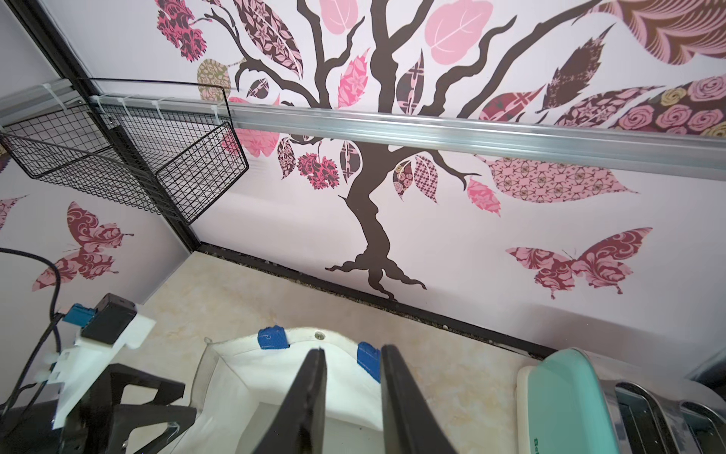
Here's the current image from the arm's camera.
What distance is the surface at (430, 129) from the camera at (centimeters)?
32.3 cm.
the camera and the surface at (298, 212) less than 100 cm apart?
Yes.
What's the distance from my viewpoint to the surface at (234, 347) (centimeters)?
34.7 cm.
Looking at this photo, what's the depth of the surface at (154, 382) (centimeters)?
29.3 cm.
